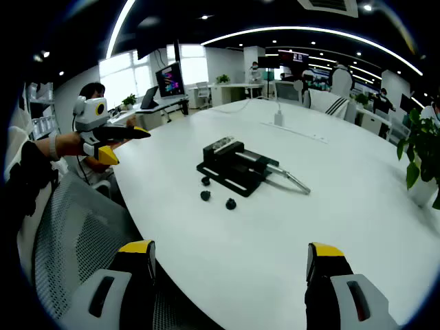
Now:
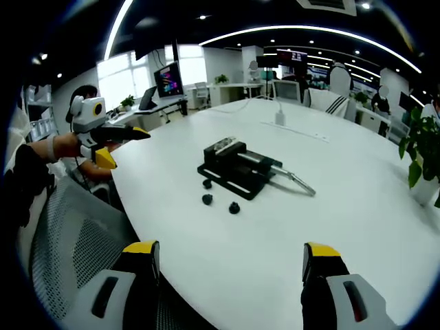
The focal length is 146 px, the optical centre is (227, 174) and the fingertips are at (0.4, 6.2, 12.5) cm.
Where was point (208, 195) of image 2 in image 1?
[206, 191]
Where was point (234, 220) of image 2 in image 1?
[232, 217]
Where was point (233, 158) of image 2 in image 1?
[231, 157]
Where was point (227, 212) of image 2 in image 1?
[224, 208]
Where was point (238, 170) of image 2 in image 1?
[235, 168]
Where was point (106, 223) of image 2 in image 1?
[107, 217]
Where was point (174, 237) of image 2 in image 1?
[173, 233]
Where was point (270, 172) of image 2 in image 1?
[266, 171]
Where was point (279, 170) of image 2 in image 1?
[275, 169]
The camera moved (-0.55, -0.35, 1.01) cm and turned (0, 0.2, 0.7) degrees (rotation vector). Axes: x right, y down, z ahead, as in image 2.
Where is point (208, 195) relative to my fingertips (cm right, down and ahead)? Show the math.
Match in image 1: (206, 191)
Lens distortion: small
Without the rotation = (206, 191) rotated by (0, -0.2, -0.7) degrees = (206, 191)
Shift in y = 191 − 195 = -4 px, too small to triangulate
Depth by eye ≈ 25.4 cm
Right of the camera = (x − centre x) × depth ÷ focal length = (208 − 227) × 25.4 ÷ 146 = -3.3 cm
Down from the camera = (y − centre y) × depth ÷ focal length = (195 − 174) × 25.4 ÷ 146 = 3.7 cm
Offset = (right, down, depth) − fingertips = (-3.3, 3.7, 25.4) − (0.4, 6.2, 12.5) = (-3.7, -2.5, 12.9) cm
Would closing now pinch that exact spot? no
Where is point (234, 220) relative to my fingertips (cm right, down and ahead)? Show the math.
Match in image 1: (232, 217)
Lens distortion: small
Without the rotation = (232, 217) rotated by (0, -0.2, -0.7) degrees = (232, 217)
Shift in y = 217 − 220 = -3 px, too small to triangulate
Depth by eye ≈ 22.1 cm
Right of the camera ≈ 1.2 cm
Down from the camera ≈ 7.1 cm
Offset = (right, down, depth) − fingertips = (1.2, 7.1, 22.1) − (0.4, 6.2, 12.5) = (0.8, 0.9, 9.6) cm
Would closing now pinch that exact spot? no
